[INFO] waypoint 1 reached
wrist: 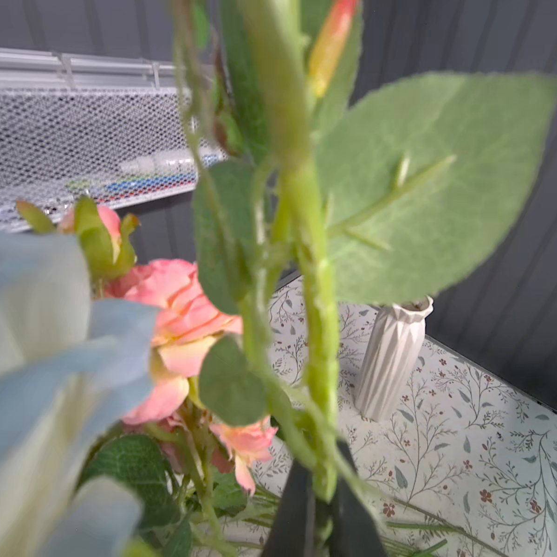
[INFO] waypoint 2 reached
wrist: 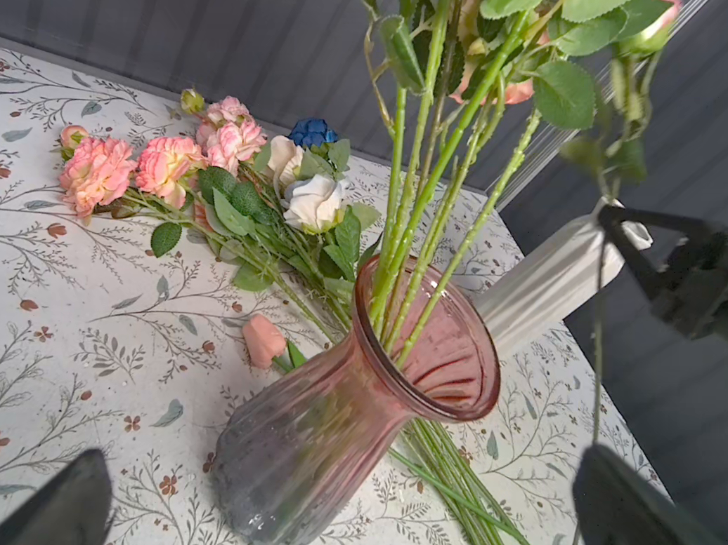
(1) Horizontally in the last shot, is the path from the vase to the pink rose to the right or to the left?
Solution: left
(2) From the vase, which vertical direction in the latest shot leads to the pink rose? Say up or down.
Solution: up
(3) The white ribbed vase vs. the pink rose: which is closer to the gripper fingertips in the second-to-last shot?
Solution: pink rose
